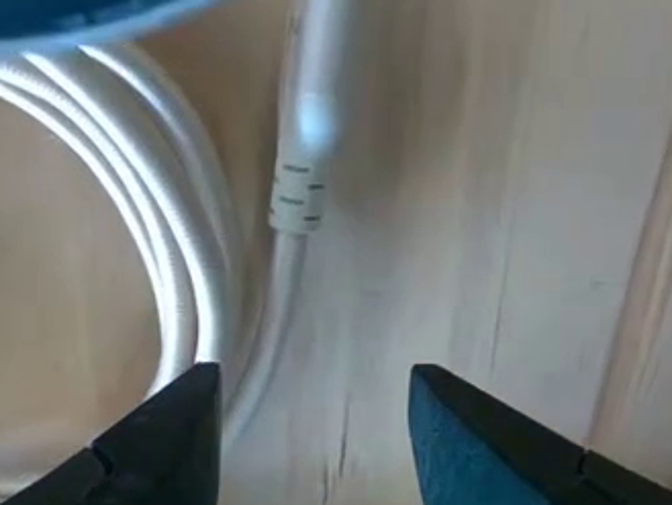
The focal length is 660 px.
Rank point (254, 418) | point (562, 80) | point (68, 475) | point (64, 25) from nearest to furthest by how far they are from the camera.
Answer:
point (68, 475)
point (64, 25)
point (562, 80)
point (254, 418)

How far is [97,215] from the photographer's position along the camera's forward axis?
0.14 metres

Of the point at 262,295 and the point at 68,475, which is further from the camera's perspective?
the point at 262,295

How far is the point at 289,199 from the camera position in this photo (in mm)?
123

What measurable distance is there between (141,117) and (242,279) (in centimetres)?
4.0

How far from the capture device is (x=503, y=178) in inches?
5.60

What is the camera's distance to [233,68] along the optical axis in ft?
0.41

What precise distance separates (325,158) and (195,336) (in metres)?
0.05

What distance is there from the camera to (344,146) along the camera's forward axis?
0.446 feet

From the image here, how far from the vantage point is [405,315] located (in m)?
0.15

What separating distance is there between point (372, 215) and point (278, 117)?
0.03 m

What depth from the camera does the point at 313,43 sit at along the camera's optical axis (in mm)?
119

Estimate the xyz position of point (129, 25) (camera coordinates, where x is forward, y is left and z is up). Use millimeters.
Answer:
(117, 37, 41)

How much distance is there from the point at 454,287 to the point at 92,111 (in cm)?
8.5

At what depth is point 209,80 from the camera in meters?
0.13

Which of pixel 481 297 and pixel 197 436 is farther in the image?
pixel 481 297

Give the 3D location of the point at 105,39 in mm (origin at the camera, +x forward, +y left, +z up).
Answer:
(117, 42, 38)
